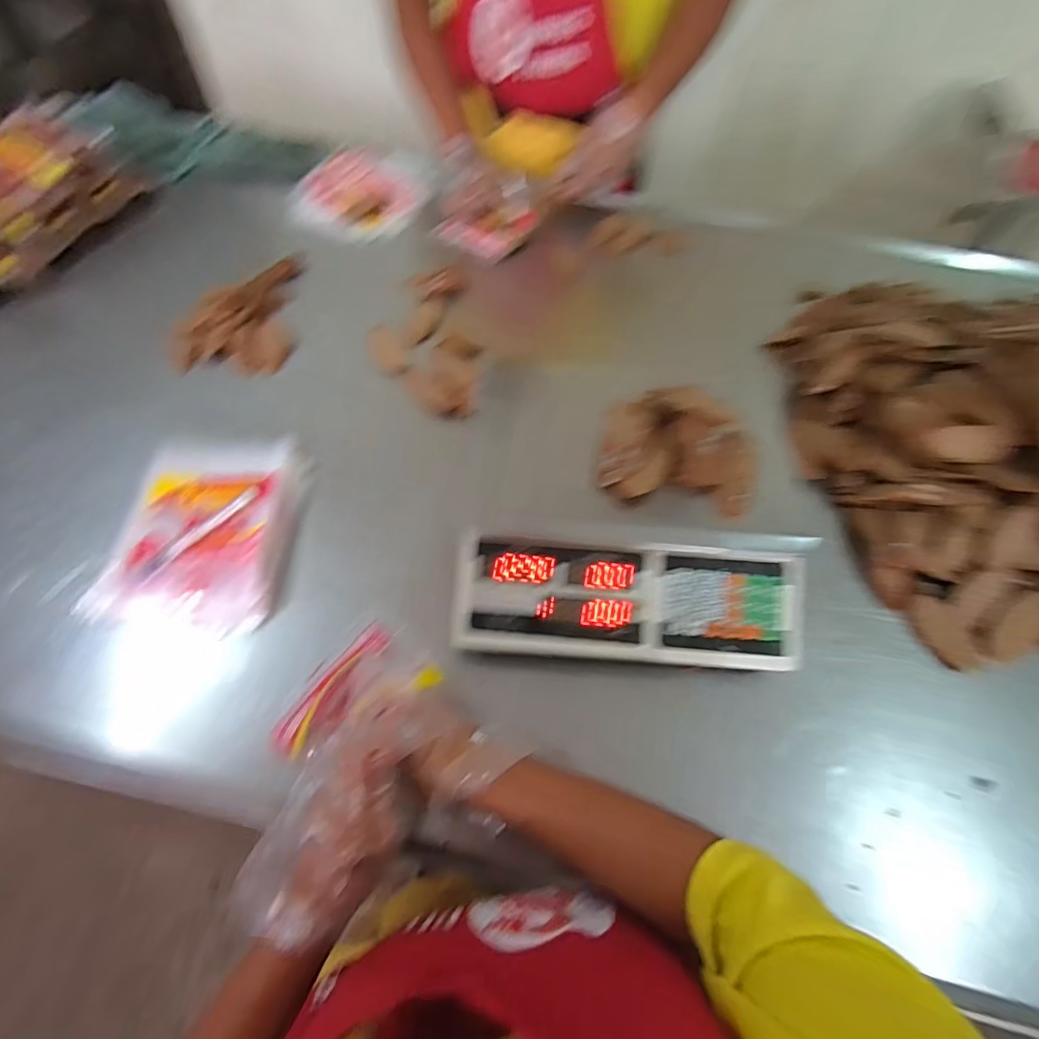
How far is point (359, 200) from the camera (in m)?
0.92
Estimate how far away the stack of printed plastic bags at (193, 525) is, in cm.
53.8
